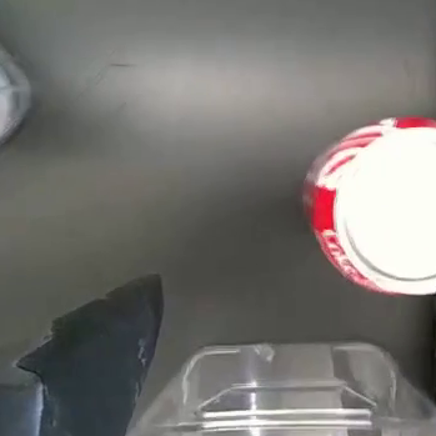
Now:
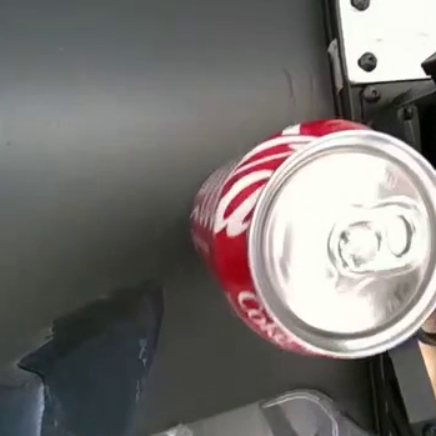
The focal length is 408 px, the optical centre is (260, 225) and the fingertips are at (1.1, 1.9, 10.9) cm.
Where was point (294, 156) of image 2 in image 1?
[382, 144]
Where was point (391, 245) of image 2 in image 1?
out of view
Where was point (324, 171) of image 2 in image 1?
[406, 160]
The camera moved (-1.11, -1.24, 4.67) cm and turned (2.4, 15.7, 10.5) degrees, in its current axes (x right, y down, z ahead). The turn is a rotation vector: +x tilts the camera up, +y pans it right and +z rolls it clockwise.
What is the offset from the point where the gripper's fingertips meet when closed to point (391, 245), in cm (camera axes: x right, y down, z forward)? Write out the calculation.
Match in image 1: out of view, so can't triangulate
Depth by eye ≈ 9.5 cm
Right of the camera = (x - centre x) · depth / focal length = (391 - 260) · 9.5 / 408 = 3.1 cm
Down from the camera = (y - centre y) · depth / focal length = (245 - 225) · 9.5 / 408 = 0.5 cm
From the fingertips = (right, down, depth) - fingertips = (3.1, 0.5, 9.5) - (1.1, 1.9, 10.9) = (2.0, -1.4, -1.4) cm
Is that point where the fingertips would close? no
